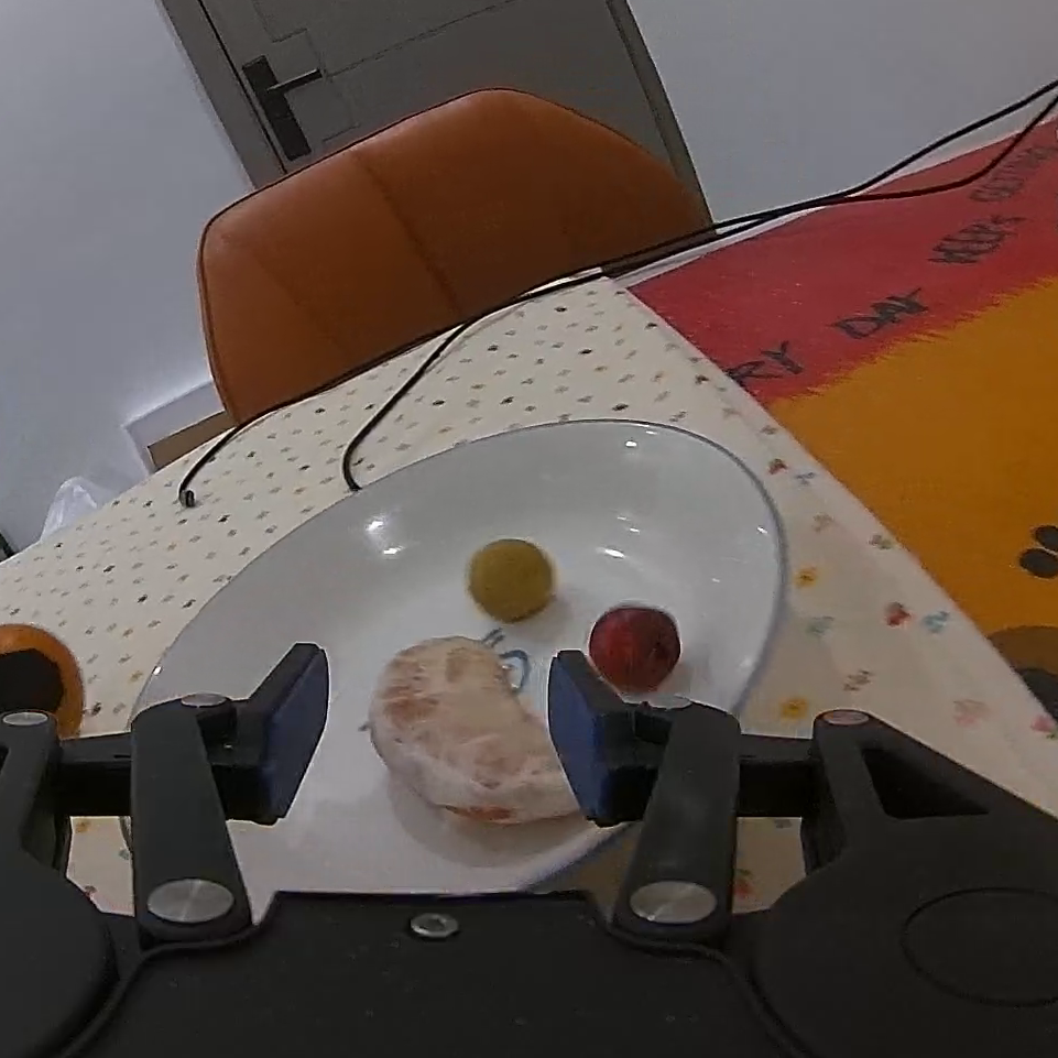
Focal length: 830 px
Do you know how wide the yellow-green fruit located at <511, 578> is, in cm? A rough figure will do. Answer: 3 cm.
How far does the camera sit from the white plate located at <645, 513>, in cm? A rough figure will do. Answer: 26 cm.
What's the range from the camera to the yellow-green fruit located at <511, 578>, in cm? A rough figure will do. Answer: 26 cm.
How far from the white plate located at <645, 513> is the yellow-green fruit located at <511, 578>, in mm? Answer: 48 mm.
